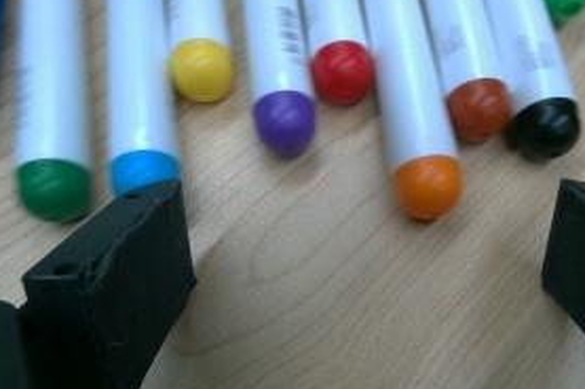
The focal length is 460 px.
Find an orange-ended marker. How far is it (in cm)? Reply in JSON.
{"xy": [427, 184], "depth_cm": 9.7}
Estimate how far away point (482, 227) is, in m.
0.11
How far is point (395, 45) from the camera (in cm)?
11.0
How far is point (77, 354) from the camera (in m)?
0.06
